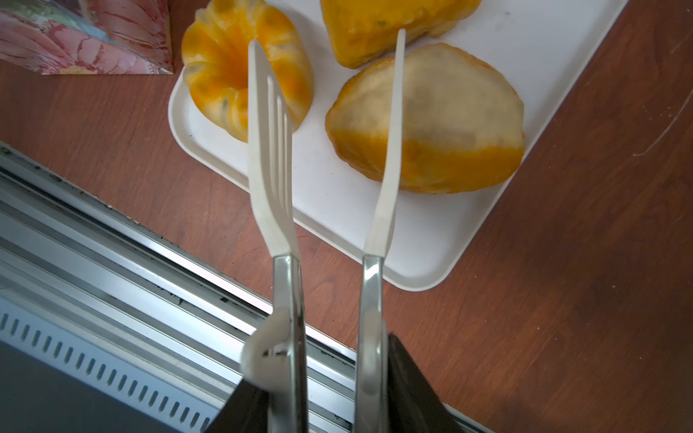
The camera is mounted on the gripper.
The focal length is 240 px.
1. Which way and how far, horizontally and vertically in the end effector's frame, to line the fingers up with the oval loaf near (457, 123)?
right: 73 mm / up: 67 mm
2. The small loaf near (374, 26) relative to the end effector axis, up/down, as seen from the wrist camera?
up: 117 mm
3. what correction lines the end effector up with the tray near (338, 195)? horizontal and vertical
right: 2 mm / up: 5 mm
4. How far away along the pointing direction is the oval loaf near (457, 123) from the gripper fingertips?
92 mm
